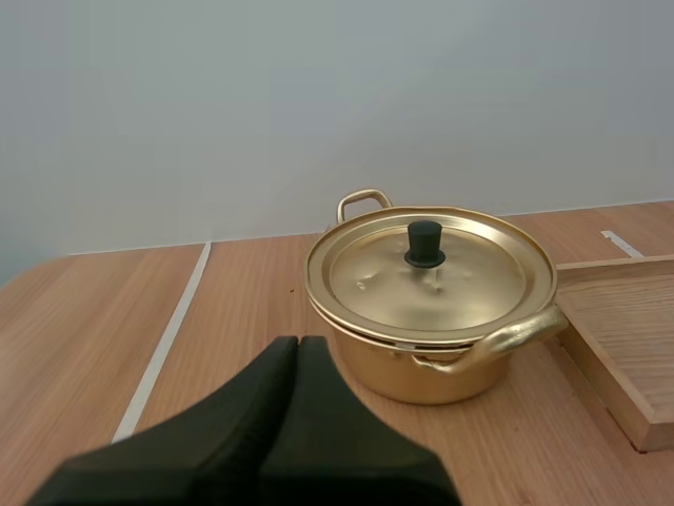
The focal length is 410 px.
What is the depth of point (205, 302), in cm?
39.5
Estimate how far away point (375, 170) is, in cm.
46.4
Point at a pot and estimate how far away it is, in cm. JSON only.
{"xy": [413, 369], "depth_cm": 24.2}
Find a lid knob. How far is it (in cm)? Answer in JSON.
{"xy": [423, 242], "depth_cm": 27.1}
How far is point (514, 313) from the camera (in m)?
0.232
